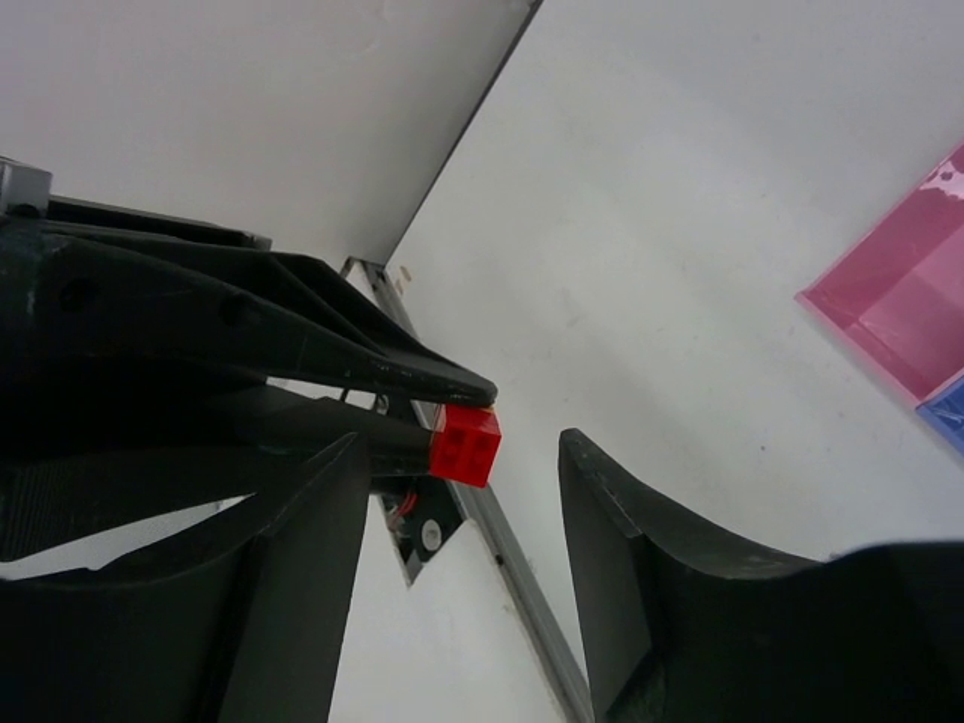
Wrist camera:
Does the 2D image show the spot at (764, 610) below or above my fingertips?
below

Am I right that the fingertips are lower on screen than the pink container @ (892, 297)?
yes

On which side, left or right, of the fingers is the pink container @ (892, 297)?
right

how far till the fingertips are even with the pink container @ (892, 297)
15.1 centimeters

